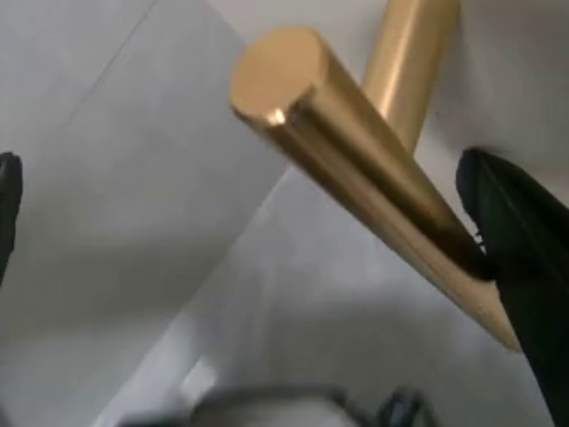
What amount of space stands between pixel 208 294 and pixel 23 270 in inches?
13.04

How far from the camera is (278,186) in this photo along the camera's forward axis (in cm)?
86.1

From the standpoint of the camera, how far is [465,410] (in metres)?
0.689

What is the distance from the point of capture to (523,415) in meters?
0.661

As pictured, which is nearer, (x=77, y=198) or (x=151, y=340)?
(x=77, y=198)

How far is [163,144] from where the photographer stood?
680 mm

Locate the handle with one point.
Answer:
[372,187]

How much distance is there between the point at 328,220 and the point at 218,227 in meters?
0.164

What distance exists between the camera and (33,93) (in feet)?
1.781

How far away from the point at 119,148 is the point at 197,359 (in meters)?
0.436

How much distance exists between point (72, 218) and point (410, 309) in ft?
1.472

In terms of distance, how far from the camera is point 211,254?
35.20 inches

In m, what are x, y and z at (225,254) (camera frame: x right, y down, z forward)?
(-0.098, 0.066, 0.910)

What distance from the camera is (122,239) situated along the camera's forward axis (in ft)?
2.523

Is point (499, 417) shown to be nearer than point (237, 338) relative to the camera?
Yes

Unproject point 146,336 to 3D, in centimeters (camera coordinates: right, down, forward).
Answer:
(-23.5, 20.9, 93.5)

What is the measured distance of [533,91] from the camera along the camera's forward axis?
456 millimetres

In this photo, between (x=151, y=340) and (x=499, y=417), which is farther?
(x=151, y=340)
